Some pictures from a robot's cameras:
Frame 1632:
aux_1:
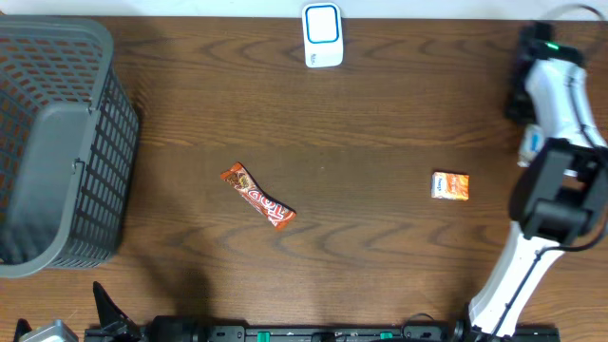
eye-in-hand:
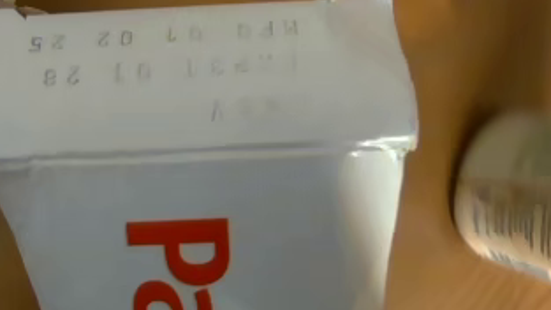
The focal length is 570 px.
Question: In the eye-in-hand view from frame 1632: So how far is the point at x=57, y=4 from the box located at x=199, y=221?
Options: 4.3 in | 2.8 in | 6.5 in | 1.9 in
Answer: 4.3 in

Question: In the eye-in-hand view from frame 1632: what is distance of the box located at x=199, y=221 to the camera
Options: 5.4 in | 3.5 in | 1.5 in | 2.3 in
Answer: 2.3 in

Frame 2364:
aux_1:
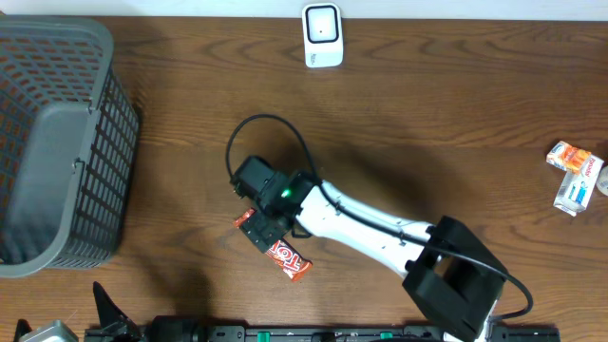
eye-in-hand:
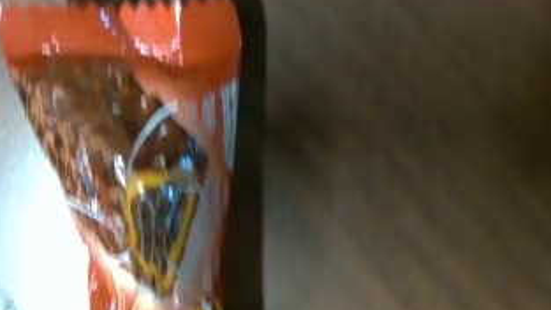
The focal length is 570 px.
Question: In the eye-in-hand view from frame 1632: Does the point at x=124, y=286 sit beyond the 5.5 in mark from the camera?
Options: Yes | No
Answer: No

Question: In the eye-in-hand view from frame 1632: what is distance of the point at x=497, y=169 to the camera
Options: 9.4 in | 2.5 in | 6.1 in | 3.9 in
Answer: 9.4 in

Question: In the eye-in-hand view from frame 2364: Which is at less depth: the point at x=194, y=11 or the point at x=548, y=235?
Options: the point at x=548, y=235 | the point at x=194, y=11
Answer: the point at x=194, y=11

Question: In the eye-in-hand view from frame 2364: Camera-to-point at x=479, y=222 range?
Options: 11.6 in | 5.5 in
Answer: 5.5 in

